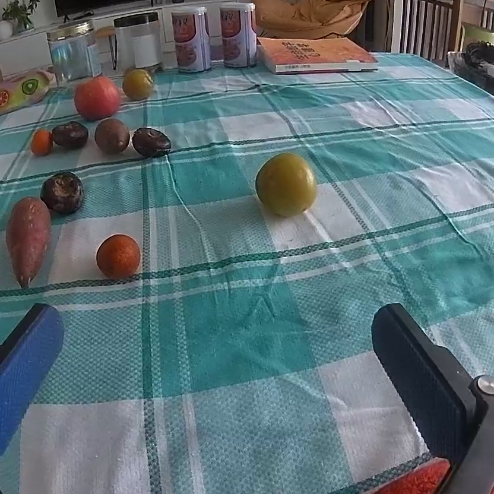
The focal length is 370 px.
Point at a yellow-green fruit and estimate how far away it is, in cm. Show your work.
Pixel: (287, 184)
Endpoints: (268, 161), (304, 209)
Size in the image = √((304 − 268)² + (209 − 161)²) = 60 px
Real size ≈ 4.8 cm
Distance = focal length × real size ÷ size in the image = 370 × 4.8 ÷ 60 = 29.6 cm
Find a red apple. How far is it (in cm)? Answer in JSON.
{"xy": [96, 96], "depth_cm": 47.2}
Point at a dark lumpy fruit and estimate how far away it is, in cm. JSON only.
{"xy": [63, 192], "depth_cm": 31.4}
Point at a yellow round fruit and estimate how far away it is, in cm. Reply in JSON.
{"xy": [139, 85], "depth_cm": 52.5}
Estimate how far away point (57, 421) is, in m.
0.17
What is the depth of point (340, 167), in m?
0.36
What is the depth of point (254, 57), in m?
0.64
